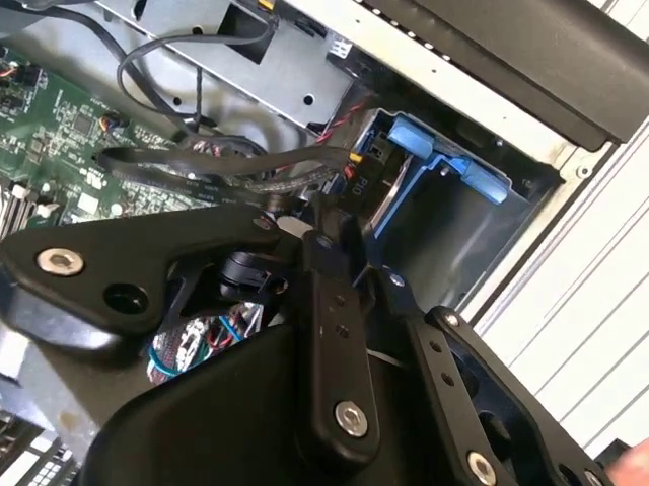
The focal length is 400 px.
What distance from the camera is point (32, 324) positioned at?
6.4cm

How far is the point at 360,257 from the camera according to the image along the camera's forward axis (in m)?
0.135

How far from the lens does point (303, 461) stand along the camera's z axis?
6.3cm

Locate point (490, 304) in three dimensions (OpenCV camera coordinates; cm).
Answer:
(6.4, 2.4, 15.4)

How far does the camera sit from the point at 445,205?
0.761ft

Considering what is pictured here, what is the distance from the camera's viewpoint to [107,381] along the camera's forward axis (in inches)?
2.55

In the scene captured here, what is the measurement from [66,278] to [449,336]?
0.092m

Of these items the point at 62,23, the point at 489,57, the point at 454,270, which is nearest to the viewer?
the point at 489,57

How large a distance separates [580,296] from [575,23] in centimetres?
25.6

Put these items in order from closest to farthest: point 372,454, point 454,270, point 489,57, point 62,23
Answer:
point 372,454 < point 489,57 < point 454,270 < point 62,23

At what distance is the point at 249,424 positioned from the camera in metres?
0.065

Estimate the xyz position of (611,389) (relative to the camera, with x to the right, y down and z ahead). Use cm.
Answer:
(25.0, 12.8, 34.3)

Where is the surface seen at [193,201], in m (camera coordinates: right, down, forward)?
(-0.097, -0.029, 0.299)

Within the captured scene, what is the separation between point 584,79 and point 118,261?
142 mm

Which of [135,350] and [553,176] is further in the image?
[553,176]

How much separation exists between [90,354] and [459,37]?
0.129 meters

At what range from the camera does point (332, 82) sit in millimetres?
196

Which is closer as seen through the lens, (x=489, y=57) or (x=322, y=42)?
(x=489, y=57)

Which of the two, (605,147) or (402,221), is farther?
(402,221)

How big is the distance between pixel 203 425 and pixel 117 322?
21 mm

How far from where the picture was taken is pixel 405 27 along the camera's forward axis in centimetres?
12.4

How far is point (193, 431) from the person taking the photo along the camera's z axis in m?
0.059

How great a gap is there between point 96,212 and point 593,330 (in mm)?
407
